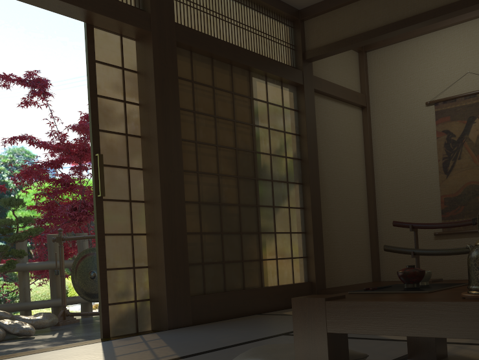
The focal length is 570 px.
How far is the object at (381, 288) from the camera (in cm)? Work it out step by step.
Edges: (369, 289), (391, 287)
True size ~ 8.5 cm
Size in pixels = sqrt((391 - 369)**2 + (289 - 287)**2) = 22 px
Distance = focal length * true size / size in pixels = 570 * 8.5 / 22 = 220.2 cm
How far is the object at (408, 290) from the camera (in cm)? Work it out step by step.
Edges: (357, 290), (458, 286)
True size ~ 38.1 cm
Size in pixels = sqrt((458 - 357)**2 + (290 - 286)**2) = 101 px
Distance = focal length * true size / size in pixels = 570 * 38.1 / 101 = 215.0 cm
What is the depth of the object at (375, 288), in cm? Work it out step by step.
Edges: (363, 289), (388, 287)
True size ~ 9.4 cm
Size in pixels = sqrt((388 - 363)**2 + (289 - 287)**2) = 25 px
Distance = focal length * true size / size in pixels = 570 * 9.4 / 25 = 214.3 cm
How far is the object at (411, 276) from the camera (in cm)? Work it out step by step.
Edges: (396, 273), (425, 273)
True size ~ 10.3 cm
Size in pixels = 425 - 396 = 29 px
Distance = focal length * true size / size in pixels = 570 * 10.3 / 29 = 202.4 cm
